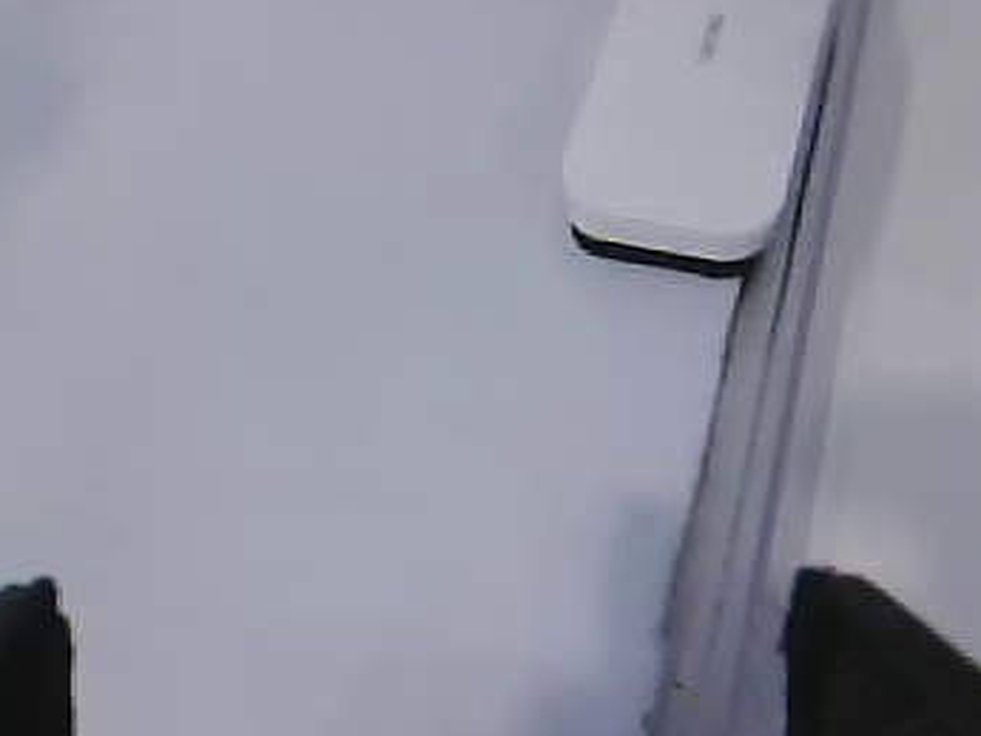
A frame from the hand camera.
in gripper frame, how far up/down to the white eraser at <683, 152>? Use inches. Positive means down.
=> 1.3
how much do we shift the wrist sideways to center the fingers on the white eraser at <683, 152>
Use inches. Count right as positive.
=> 3.1
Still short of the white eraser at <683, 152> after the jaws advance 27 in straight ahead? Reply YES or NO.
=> NO
